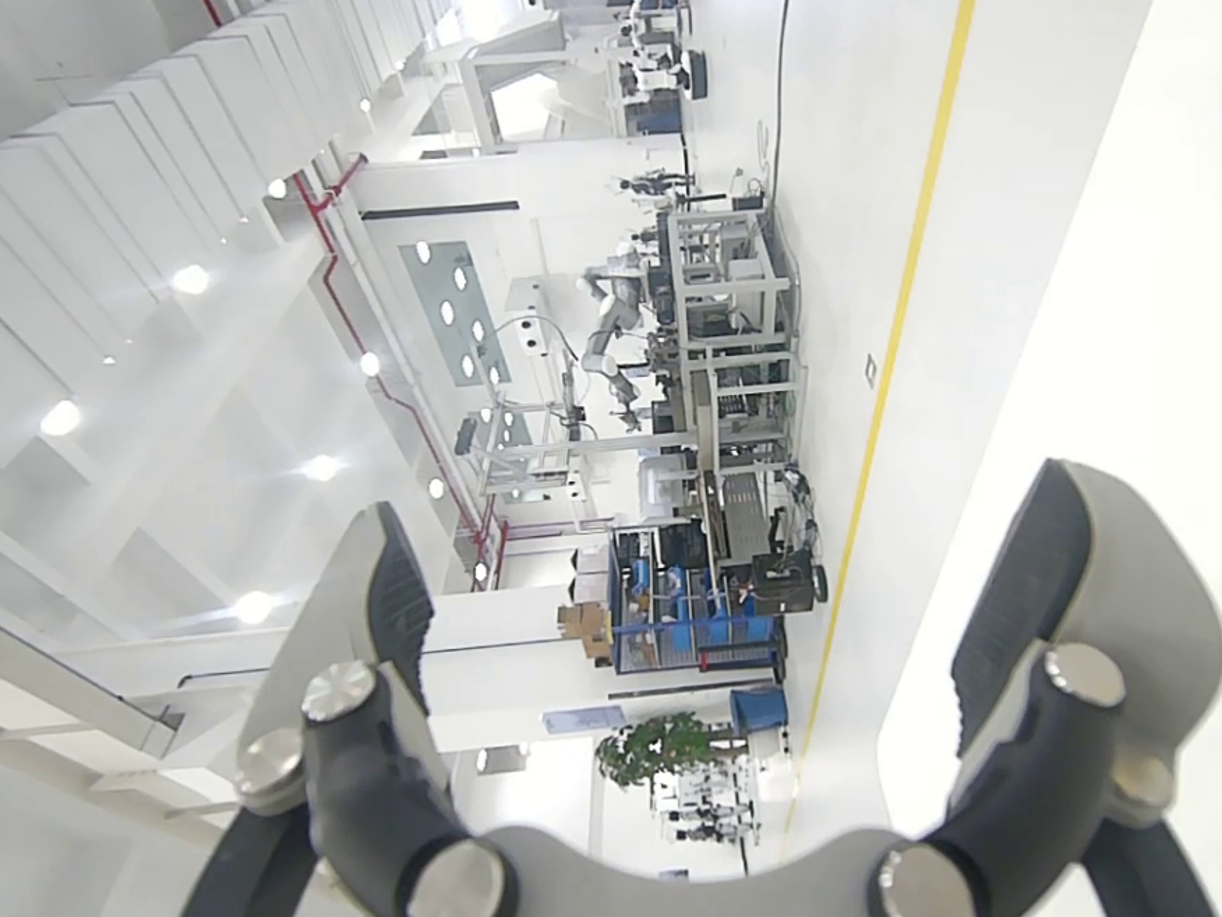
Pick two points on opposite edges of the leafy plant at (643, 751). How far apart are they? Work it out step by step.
Actual size ≈ 113.0 cm
Endpoints: (599, 767), (711, 728)
Size in pixels = sqrt((711 - 599)^2 + (767 - 728)^2) = 119 px
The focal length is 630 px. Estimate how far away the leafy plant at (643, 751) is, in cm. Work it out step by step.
Depth = focal length * actual size / size in pixels = 630 * 113.0 / 119 = 598.2 cm
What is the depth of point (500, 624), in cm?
574.4
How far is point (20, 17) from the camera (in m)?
3.02
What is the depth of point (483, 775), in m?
6.67
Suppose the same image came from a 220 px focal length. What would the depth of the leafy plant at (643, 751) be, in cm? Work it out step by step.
Depth = focal length * actual size / size in pixels = 220 * 113.0 / 119 = 208.9 cm
